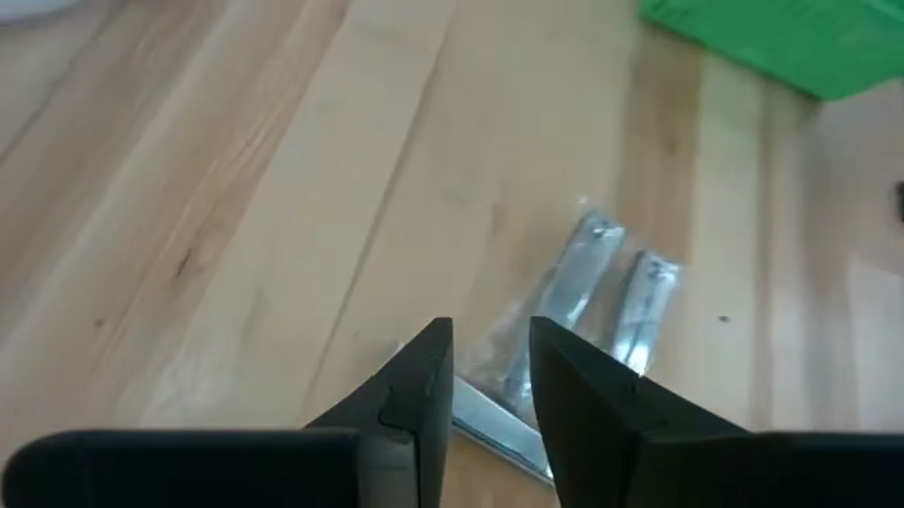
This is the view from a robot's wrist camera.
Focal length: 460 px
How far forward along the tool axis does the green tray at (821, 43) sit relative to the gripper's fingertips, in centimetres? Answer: The green tray at (821, 43) is 14.9 cm ahead.
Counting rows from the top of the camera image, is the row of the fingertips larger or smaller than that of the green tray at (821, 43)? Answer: The row number is larger for the fingertips.
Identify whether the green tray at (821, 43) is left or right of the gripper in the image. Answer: Easy: right.
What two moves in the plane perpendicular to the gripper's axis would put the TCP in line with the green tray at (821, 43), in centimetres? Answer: It's 16.9 cm to the right and 7.9 cm up in the gripper's frame.
